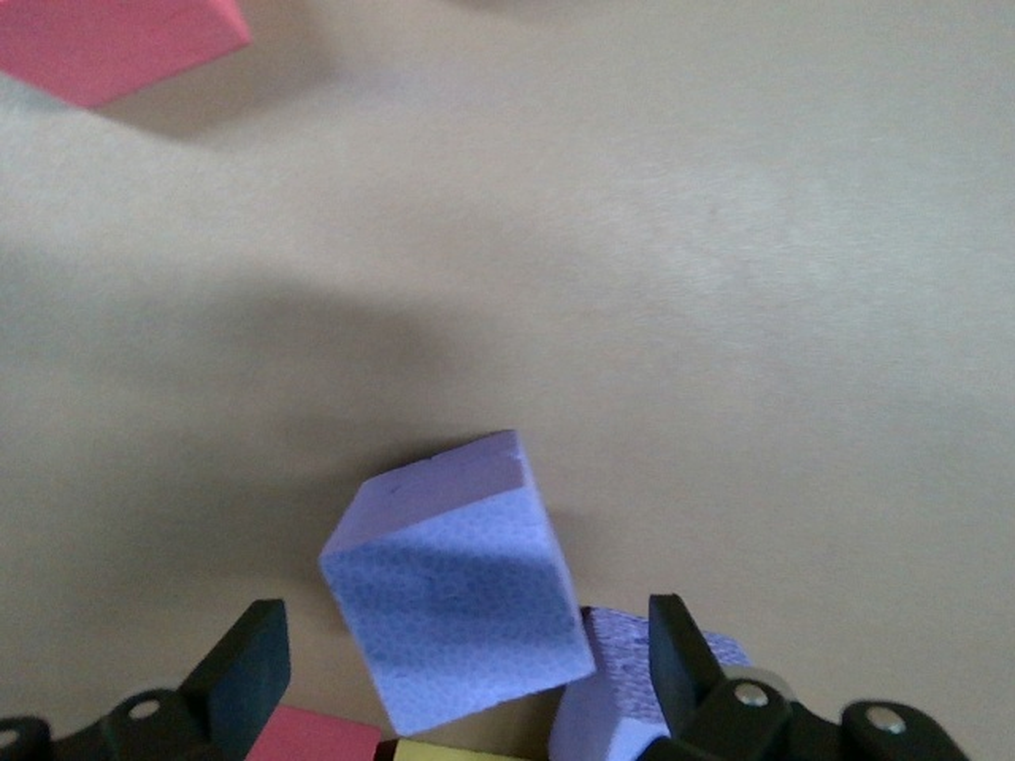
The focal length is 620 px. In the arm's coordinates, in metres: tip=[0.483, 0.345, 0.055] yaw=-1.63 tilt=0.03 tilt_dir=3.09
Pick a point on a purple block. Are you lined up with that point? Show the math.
Purple block: pixel (449, 579)
Where the gripper would land: (470, 606)
Error right in the picture: about -0.006 m
Error up in the picture: about 0.009 m
Picture right, in the arm's axes = (cos(yaw), sin(yaw)) = (cos(-1.63), sin(-1.63)) = (-0.059, -0.998)
Picture up, in the arm's axes = (-sin(yaw), cos(yaw)) = (0.998, -0.059)
Move = error right * picture right + error up * picture up = -0.006 * (-0.059, -0.998) + 0.009 * (0.998, -0.059) = (0.009, 0.005) m
Target = tip + move = (0.483, 0.345) + (0.009, 0.005) = (0.492, 0.350) m
Distance to move = sqrt(0.009^2 + 0.005^2) = 0.010 m
Lined up (within 0.02 m)? 0.010 < 0.02, so yes
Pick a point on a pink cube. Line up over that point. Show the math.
Pink cube: pixel (86, 51)
Where the gripper would land: (470, 606)
Error right in the picture: about -0.106 m
Error up in the picture: about 0.152 m
Picture right, in the arm's axes = (cos(yaw), sin(yaw)) = (cos(-1.63), sin(-1.63)) = (-0.059, -0.998)
Picture up, in the arm's axes = (-sin(yaw), cos(yaw)) = (0.998, -0.059)
Move = error right * picture right + error up * picture up = -0.106 * (-0.059, -0.998) + 0.152 * (0.998, -0.059) = (0.158, 0.097) m
Target = tip + move = (0.483, 0.345) + (0.158, 0.097) = (0.641, 0.442) m
Distance to move = sqrt(0.158^2 + 0.097^2) = 0.185 m
Lined up to begin with (within 0.02 m)? 0.185 >= 0.02, so no
